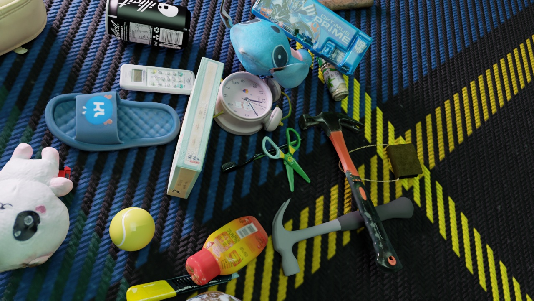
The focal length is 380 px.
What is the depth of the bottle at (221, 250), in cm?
61.1
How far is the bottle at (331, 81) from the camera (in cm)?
83.8
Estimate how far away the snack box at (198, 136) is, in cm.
63.2
